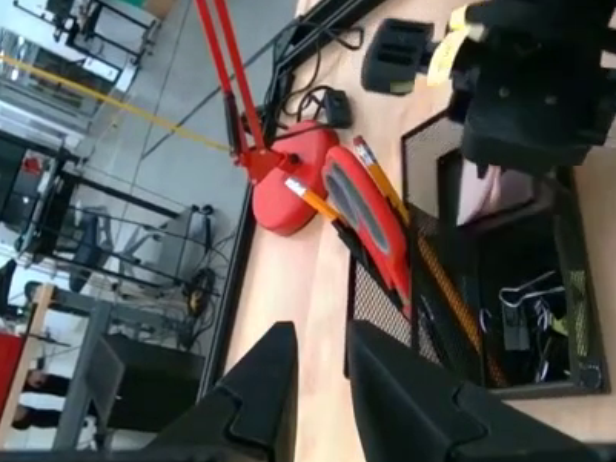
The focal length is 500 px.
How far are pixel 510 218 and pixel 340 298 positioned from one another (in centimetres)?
19.8

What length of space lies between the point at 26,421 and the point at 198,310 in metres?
1.029

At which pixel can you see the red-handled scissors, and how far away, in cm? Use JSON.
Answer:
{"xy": [372, 224], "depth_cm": 29.7}

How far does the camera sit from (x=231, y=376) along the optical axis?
2.99 inches

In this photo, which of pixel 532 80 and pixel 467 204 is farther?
pixel 467 204

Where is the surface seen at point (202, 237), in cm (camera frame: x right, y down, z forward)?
(-64.9, 3.9, 299.2)

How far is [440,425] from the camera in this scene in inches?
2.46

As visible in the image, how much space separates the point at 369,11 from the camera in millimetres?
632

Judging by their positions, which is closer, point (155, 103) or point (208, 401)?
point (208, 401)

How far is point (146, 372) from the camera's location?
5.905 feet

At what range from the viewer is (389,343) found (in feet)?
0.302

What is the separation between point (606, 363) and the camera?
0.280m

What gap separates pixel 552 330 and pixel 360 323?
0.767 feet

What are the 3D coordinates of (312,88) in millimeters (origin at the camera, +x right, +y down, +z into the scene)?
(5, -194, 690)

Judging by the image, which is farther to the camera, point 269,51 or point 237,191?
point 269,51

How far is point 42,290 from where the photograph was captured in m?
2.377

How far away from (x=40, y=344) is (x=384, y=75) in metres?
2.459

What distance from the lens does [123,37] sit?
565.6cm
